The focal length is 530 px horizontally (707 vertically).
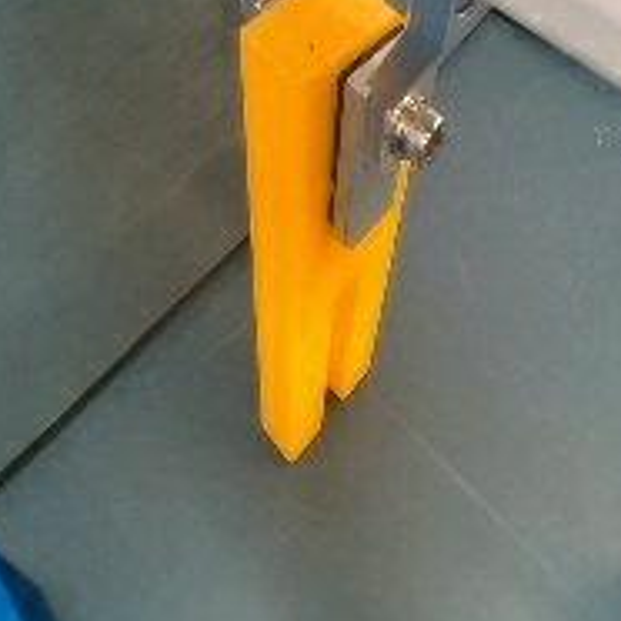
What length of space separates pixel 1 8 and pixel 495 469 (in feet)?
0.844

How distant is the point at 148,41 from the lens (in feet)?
0.808

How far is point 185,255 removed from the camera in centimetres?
26.2

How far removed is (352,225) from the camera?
13.6 centimetres

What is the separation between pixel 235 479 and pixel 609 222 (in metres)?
0.228

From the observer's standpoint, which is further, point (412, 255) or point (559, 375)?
point (412, 255)

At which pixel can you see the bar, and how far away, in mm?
(308, 225), 137 mm

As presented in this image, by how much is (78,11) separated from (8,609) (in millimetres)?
185

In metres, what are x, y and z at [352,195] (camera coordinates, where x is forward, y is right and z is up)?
(0.128, 0.010, 0.021)

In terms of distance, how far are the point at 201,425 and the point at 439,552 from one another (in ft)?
0.356

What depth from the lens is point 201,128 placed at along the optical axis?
0.867ft

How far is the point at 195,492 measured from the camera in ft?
0.732

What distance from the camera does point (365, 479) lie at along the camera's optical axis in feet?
0.742

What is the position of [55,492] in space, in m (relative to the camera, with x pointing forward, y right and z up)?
(0.222, -0.110, -0.059)

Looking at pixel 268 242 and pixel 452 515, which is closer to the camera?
pixel 268 242

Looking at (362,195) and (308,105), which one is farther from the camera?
(362,195)

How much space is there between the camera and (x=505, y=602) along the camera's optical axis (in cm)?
20.4

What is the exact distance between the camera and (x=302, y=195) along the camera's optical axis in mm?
127
